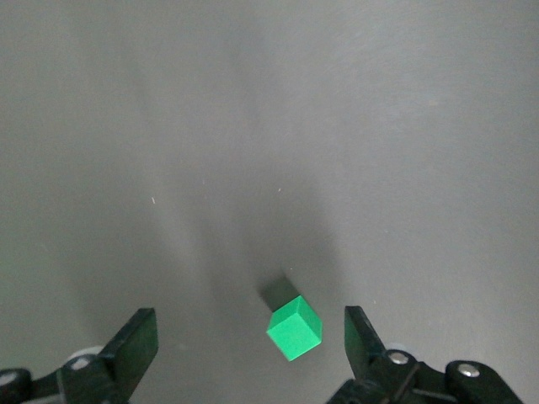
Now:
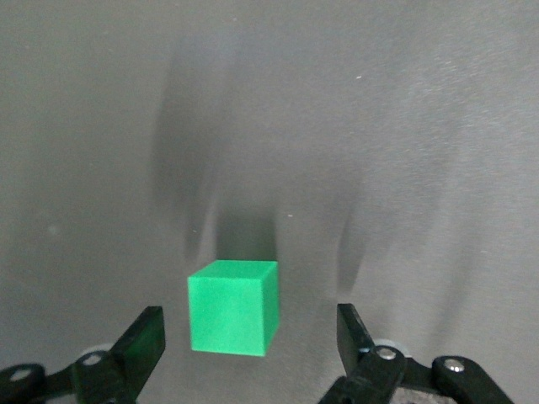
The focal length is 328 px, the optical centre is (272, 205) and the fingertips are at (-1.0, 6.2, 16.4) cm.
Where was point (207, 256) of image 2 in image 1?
[266, 313]
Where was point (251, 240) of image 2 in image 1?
[282, 292]
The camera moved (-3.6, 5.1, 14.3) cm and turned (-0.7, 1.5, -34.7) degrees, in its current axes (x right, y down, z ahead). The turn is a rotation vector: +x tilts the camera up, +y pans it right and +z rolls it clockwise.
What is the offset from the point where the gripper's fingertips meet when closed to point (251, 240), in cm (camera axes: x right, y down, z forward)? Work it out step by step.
In image 1: (282, 292)
Lens distortion: small
Without the rotation = (282, 292) rotated by (0.7, -1.5, 34.7) degrees = (224, 276)
Shift in y = 276 - 240 = 36 px
Pixels from centre = 276 - 205 = 71 px
Depth = (focal length · move down - pixels from centre · move ahead) / shift = (328 · 5.1 - 71 · 14.3) / 36 = (1672.8 - 1015.3) / 36 = 657.5 / 36 = 18.3 cm
Right of the camera = (x - centre x) · depth / focal length = (251 - 272) · 18.3 / 328 = -1.2 cm
Down from the camera = (y - centre y) · depth / focal length = (240 - 205) · 18.3 / 328 = 2.0 cm
Offset = (right, down, depth) - fingertips = (-1.2, 2.0, 18.3) - (-1.0, 6.2, 16.4) = (-0.2, -4.2, 1.9) cm
If I closed now, would that point be between the fingertips? no
